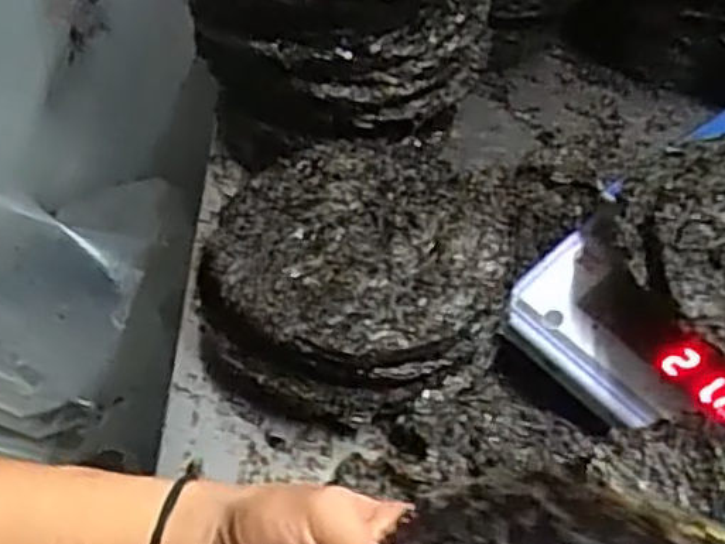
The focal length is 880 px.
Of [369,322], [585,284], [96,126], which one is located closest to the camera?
[369,322]

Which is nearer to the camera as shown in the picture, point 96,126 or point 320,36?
point 320,36

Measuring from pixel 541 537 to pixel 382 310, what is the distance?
29.8cm

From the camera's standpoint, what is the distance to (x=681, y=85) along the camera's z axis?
920mm

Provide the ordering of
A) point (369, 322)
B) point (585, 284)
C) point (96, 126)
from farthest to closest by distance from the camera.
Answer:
point (96, 126) → point (585, 284) → point (369, 322)

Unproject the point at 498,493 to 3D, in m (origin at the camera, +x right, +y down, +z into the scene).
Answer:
(0.049, 0.080, 0.317)

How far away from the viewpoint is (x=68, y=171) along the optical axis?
1186mm

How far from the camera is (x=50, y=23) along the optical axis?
108.8 cm

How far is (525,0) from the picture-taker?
0.830 meters

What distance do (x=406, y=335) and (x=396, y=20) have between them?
25.6cm

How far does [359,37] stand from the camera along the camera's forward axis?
0.675 metres

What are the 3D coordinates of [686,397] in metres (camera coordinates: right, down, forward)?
(0.205, 0.080, 0.557)

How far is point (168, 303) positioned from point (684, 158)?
569 mm

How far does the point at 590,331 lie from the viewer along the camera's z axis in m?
0.595

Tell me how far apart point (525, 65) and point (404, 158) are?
1.004ft

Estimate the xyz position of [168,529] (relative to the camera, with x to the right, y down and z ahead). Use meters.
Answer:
(-0.082, 0.109, 0.369)

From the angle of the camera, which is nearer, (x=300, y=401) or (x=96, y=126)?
(x=300, y=401)

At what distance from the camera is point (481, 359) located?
23.99 inches

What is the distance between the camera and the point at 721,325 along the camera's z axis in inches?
20.24

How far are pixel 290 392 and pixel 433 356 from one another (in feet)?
0.319

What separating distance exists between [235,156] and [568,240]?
12.25 inches

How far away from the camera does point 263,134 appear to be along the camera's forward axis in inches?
29.31
